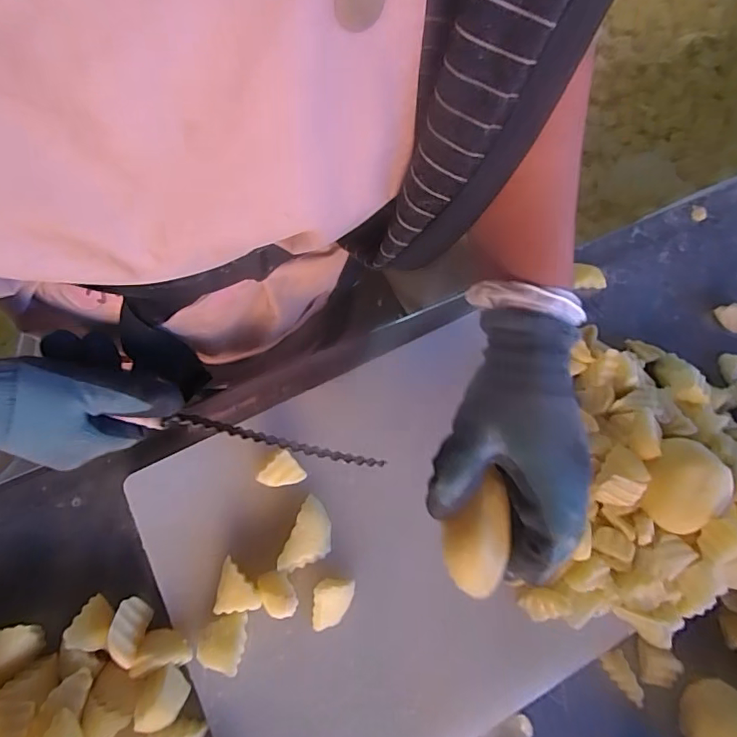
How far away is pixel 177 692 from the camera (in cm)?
31.6

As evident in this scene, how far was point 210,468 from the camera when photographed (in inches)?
14.28

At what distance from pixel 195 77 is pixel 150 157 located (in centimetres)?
3.0

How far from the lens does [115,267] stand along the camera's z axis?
18.5 centimetres

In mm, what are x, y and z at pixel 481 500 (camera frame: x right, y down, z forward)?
(59, 71, 289)

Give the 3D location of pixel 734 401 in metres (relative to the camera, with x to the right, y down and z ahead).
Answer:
(0.297, 0.025, 0.454)

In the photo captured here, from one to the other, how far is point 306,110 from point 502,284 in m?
0.163

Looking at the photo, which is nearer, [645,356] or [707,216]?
[645,356]

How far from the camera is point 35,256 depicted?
0.168 m

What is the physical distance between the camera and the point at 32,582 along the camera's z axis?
0.339 m

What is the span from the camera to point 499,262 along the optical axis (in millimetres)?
300

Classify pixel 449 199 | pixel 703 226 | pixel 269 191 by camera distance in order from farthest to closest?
pixel 703 226, pixel 449 199, pixel 269 191

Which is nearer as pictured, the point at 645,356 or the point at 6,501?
the point at 6,501

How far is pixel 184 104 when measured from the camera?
0.146m

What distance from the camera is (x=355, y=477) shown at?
38.3cm

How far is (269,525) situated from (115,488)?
0.118 meters

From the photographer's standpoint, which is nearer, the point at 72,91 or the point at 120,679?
the point at 72,91

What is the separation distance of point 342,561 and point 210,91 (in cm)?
31.4

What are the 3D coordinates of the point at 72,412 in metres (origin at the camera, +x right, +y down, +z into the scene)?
(-0.167, 0.024, 0.265)

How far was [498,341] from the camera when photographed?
0.300 m

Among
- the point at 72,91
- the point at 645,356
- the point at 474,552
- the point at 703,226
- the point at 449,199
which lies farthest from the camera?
the point at 703,226

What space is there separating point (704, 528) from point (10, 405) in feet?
1.448

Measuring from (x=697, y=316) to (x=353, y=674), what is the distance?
41.8 centimetres
